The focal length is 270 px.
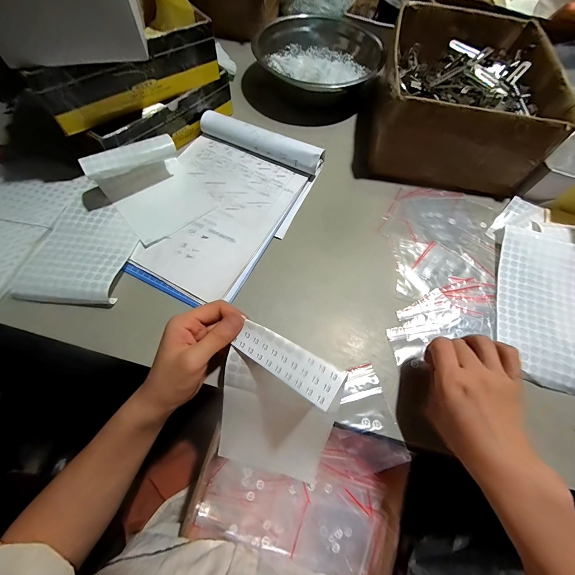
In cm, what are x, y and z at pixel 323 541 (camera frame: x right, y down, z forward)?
(4.5, 31.5, 33.8)

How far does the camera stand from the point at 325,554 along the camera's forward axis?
0.338 metres

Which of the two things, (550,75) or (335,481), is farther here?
(550,75)

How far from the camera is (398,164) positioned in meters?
0.448

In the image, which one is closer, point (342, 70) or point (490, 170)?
point (490, 170)

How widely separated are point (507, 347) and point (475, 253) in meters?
0.200

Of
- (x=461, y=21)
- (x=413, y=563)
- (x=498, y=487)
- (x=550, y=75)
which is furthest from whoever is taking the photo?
(x=413, y=563)

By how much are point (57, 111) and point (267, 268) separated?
328mm

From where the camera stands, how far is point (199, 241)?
393 mm

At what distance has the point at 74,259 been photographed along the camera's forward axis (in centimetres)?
35.7

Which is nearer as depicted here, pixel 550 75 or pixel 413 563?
pixel 550 75

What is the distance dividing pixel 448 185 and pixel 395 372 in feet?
1.121

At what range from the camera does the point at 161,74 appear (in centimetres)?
38.6

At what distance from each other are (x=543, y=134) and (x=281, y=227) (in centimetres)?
38.4

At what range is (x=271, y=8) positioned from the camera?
2.019 ft

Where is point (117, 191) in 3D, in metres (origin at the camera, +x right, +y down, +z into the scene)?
(-0.262, -0.149, 0.421)

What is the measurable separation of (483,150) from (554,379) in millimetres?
330

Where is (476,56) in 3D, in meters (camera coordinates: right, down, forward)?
(0.356, -0.436, 0.514)

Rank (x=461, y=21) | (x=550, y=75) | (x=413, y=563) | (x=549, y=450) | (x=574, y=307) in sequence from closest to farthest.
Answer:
(x=549, y=450) → (x=574, y=307) → (x=550, y=75) → (x=461, y=21) → (x=413, y=563)

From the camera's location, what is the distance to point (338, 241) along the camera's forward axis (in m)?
0.416

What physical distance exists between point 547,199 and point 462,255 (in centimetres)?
17.8

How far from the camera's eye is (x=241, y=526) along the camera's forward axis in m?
0.337

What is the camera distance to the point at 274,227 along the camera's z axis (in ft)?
1.349
